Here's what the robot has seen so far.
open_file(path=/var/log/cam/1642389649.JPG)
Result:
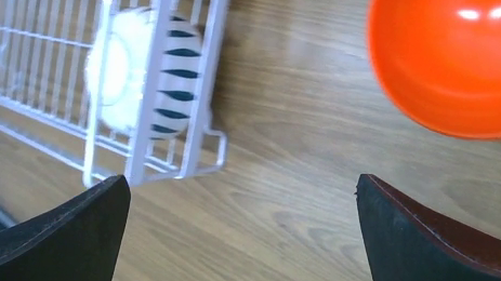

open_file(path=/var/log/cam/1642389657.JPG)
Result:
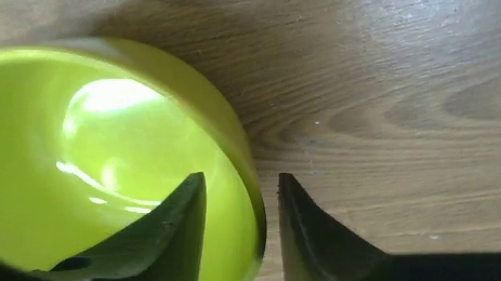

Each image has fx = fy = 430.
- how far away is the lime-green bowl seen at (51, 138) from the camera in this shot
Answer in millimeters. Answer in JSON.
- {"value_mm": 168}
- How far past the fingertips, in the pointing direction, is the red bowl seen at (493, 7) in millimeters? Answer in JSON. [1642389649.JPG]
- {"value_mm": 84}
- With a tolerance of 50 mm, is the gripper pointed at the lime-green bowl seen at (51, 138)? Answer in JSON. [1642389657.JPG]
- {"value": false}
